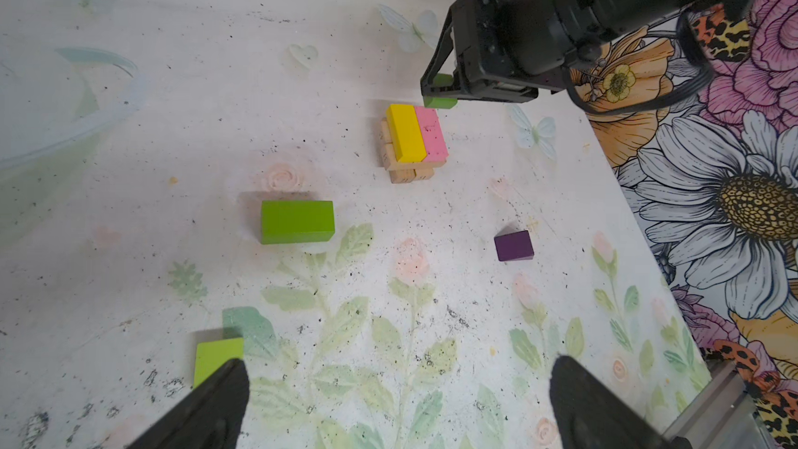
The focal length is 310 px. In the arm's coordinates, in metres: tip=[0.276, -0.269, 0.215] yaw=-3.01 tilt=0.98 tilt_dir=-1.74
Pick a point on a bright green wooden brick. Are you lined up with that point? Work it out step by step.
Bright green wooden brick: pixel (297, 221)
Going straight down, the gripper lands at: (299, 368)
Error right in the image ≈ -0.020 m
Error up in the image ≈ 0.107 m
Image right, in the arm's axes = (cos(yaw), sin(yaw)) = (cos(-3.01), sin(-3.01)) = (-0.991, -0.131)
Image up, in the arm's axes = (-sin(yaw), cos(yaw)) = (0.131, -0.991)
Move = error right × image right + error up × image up = -0.020 × (-0.991, -0.131) + 0.107 × (0.131, -0.991) = (0.034, -0.103) m
Goal = tip + move = (0.276, -0.269) + (0.034, -0.103) = (0.310, -0.372) m
Distance to move = √(0.034² + (-0.103)²) = 0.108 m
Lined up (within 0.02 m)? 0.108 ≥ 0.02, so no
